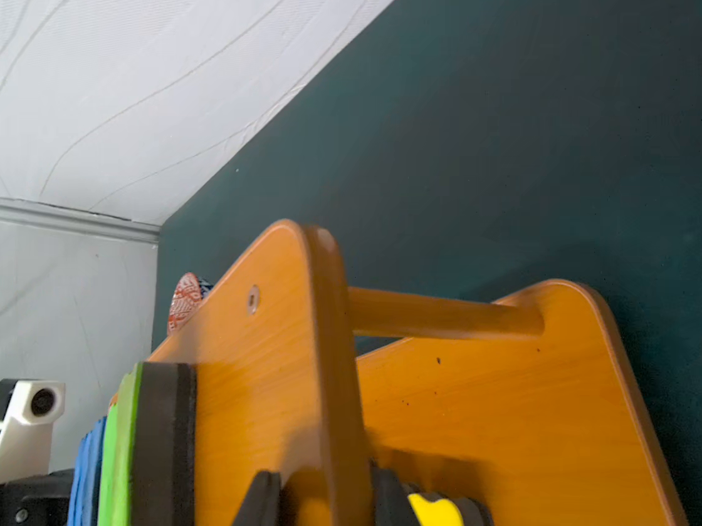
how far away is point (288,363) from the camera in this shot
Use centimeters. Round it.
Maybe 9 cm.
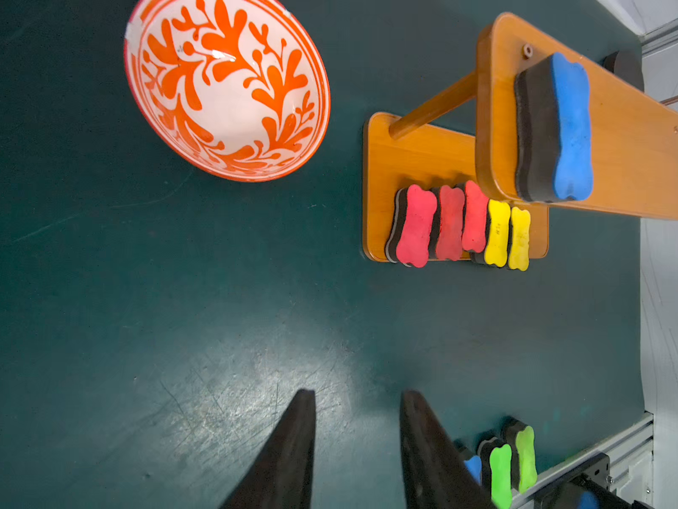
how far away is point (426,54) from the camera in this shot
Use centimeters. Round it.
Maybe 30 cm.
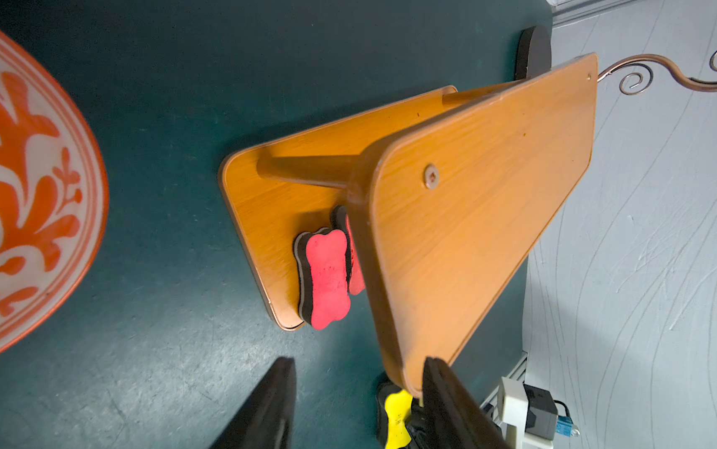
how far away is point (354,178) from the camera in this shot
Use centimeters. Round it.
Maybe 8 cm.
